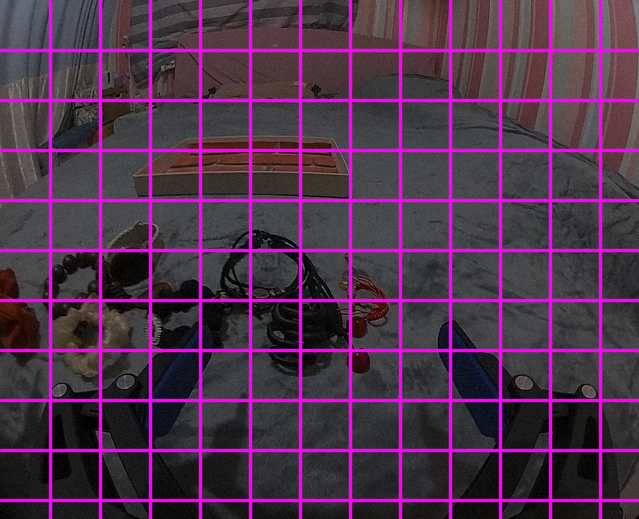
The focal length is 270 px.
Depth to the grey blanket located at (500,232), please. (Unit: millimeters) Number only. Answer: 333
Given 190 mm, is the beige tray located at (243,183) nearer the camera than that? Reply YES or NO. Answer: NO
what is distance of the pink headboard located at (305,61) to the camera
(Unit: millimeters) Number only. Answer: 1574
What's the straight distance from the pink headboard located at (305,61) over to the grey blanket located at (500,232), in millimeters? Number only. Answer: 1876
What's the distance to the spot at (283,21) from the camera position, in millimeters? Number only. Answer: 1423
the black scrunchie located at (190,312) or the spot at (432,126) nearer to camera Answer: black scrunchie located at (190,312)
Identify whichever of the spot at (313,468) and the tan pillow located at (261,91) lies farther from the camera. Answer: tan pillow located at (261,91)
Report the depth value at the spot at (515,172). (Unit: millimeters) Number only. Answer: 443
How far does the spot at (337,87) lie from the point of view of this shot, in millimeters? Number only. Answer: 1680
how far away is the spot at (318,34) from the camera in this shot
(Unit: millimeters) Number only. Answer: 1481
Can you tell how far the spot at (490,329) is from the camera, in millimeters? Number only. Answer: 206
